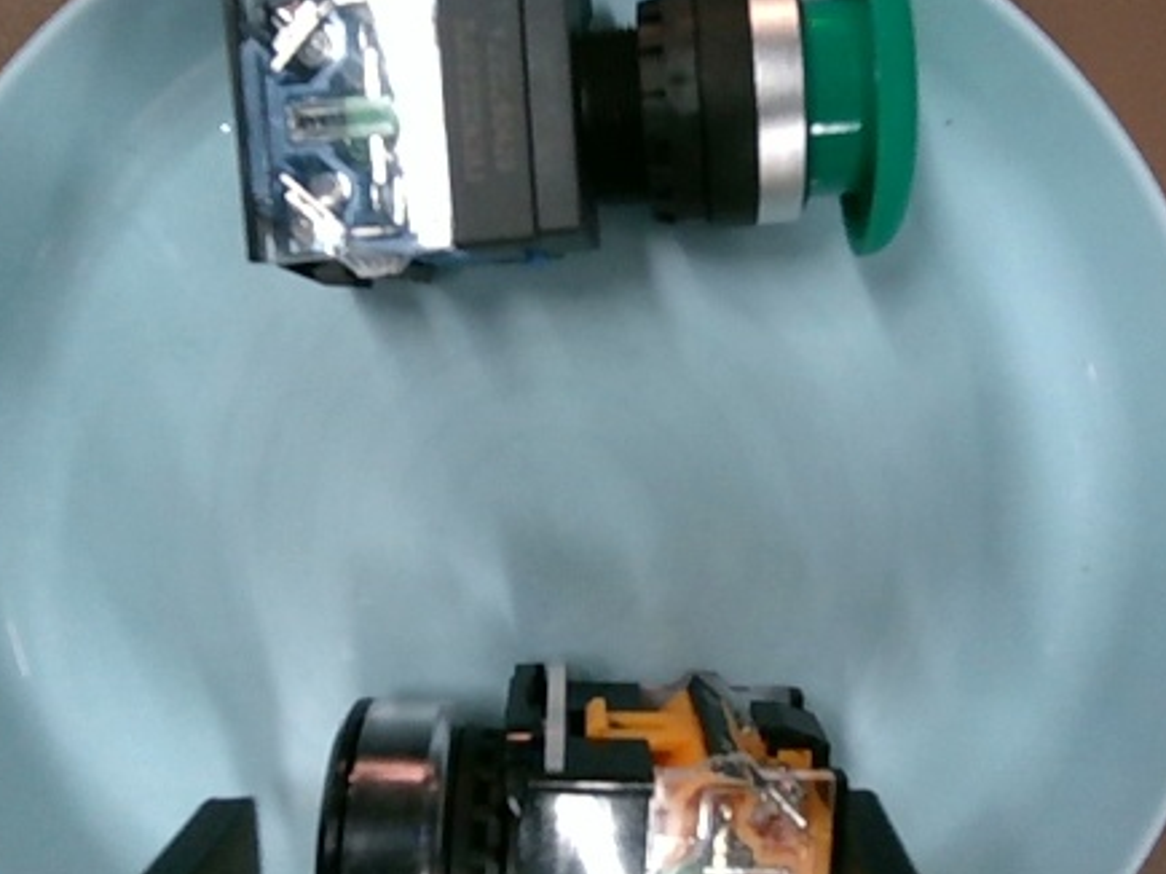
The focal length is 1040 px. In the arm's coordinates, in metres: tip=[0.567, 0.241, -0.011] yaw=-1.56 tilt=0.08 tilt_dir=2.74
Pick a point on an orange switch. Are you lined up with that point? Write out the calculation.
Orange switch: pixel (580, 851)
Going straight down, the gripper lands at: (546, 822)
Gap right in the image ≈ 0.007 m
Gap up in the image ≈ 0.013 m, ignoring height (the point only appears below the landing spot because of the viewpoint)
Image right, in the arm's axes = (cos(yaw), sin(yaw)) = (cos(-1.56), sin(-1.56)) = (0.011, -1.000)
Image up, in the arm's axes = (-sin(yaw), cos(yaw)) = (1.000, 0.011)
Move = gap right · image right + gap up · image up = 0.007 · (0.011, -1.000) + 0.013 · (1.000, 0.011) = (0.013, -0.007) m
New position = tip + move = (0.567, 0.241) + (0.013, -0.007) = (0.580, 0.234) m
Length of the move = √(0.013² + (-0.007)²) = 0.015 m
Lined up (within 0.02 m)? 0.015 < 0.02, so yes
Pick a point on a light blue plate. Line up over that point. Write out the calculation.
Light blue plate: pixel (71, 502)
Going straight down, the gripper lands at: (546, 822)
Gap right in the image ≈ -0.069 m
Gap up in the image ≈ 0.054 m
Image right, in the arm's axes = (cos(yaw), sin(yaw)) = (cos(-1.56), sin(-1.56)) = (0.011, -1.000)
Image up, in the arm's axes = (-sin(yaw), cos(yaw)) = (1.000, 0.011)
Move = gap right · image right + gap up · image up = -0.069 · (0.011, -1.000) + 0.054 · (1.000, 0.011) = (0.053, 0.070) m
New position = tip + move = (0.567, 0.241) + (0.053, 0.070) = (0.620, 0.311) m
Length of the move = √(0.053² + 0.070²) = 0.088 m
Lined up before the move (within 0.02 m)? 0.088 ≥ 0.02, so no
